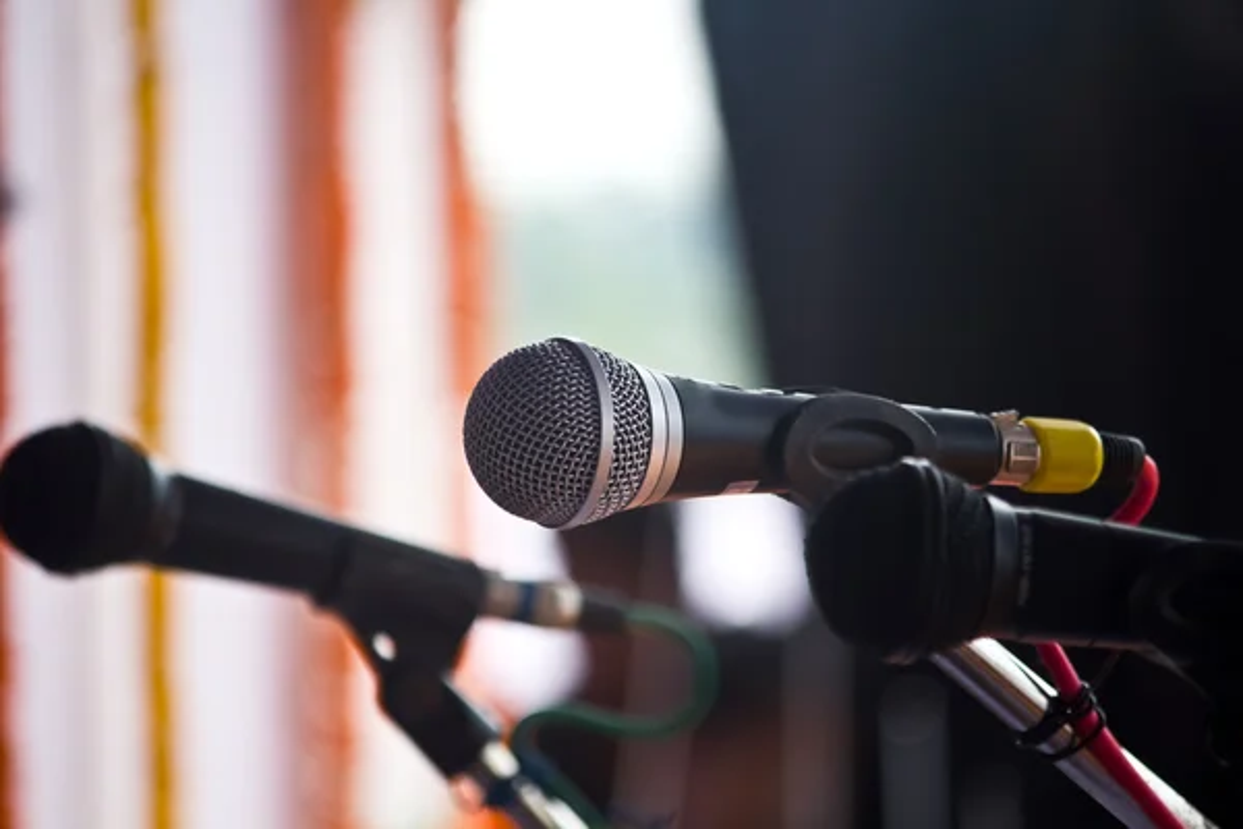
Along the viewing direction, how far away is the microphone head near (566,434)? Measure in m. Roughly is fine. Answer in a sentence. From the lens, the microphone head near (566,434) is about 0.52 meters away.
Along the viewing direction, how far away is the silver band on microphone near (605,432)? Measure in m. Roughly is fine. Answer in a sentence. From the lens, the silver band on microphone near (605,432) is about 0.51 meters away.
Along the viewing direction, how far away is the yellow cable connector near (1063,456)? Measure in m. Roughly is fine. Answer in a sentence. From the lens, the yellow cable connector near (1063,456) is about 0.56 meters away.
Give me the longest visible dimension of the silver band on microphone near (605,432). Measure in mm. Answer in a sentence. The estimate for the length of the silver band on microphone near (605,432) is 45 millimeters.
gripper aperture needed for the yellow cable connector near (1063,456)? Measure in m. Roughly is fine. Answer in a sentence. The yellow cable connector near (1063,456) is roughly 0.02 meters across.
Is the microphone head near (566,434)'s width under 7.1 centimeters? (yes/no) Yes
